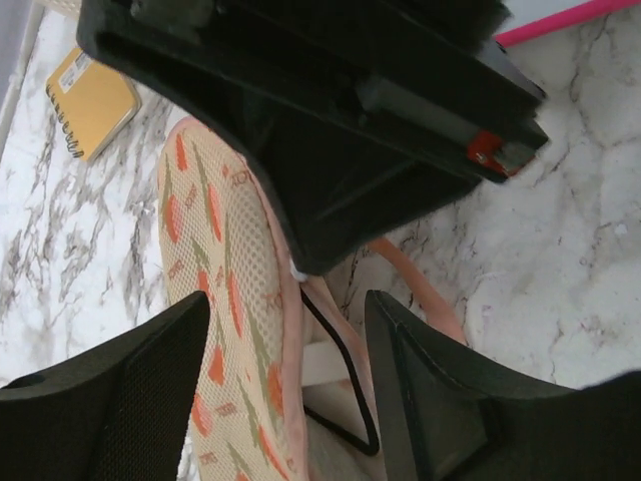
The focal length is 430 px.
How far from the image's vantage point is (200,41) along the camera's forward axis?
0.074 meters

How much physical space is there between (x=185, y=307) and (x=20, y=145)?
0.448 metres

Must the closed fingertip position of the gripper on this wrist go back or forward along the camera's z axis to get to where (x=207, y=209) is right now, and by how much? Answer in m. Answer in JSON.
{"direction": "forward", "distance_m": 0.071}

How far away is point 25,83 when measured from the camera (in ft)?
1.492

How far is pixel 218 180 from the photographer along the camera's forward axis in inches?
8.09

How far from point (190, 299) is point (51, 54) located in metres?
0.443

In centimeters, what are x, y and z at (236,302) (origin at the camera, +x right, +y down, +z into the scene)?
(-3.7, 2.7, 19.0)

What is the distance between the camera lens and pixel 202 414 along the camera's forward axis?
248 mm

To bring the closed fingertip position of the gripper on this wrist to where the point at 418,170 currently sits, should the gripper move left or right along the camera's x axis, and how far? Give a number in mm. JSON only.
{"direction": "right", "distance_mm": 41}

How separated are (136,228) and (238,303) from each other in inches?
8.55

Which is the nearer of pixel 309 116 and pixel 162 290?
pixel 309 116

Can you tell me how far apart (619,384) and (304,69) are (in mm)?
72

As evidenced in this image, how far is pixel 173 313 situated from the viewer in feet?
0.381

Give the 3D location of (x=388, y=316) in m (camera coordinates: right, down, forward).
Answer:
(0.018, 0.020, 0.114)

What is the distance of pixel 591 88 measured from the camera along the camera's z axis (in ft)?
0.758

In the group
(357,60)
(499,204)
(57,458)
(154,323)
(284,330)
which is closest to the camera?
(57,458)

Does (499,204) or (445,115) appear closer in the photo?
(445,115)

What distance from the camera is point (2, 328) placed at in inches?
17.27

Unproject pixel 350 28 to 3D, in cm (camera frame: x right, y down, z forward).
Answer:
(0.5, -3.6, 7.3)

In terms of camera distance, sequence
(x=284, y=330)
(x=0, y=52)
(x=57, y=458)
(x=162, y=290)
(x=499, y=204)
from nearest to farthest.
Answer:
1. (x=57, y=458)
2. (x=284, y=330)
3. (x=499, y=204)
4. (x=162, y=290)
5. (x=0, y=52)

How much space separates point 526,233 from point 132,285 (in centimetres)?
30.1

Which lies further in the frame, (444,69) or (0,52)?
(0,52)

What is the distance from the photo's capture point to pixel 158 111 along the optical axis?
36.4 cm

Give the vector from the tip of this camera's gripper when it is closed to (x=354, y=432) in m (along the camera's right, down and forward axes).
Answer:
(0.030, 0.086, 0.090)

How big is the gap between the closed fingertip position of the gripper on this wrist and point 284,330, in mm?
28

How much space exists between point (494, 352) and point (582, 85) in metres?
0.150

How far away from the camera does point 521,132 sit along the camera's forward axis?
0.310ft
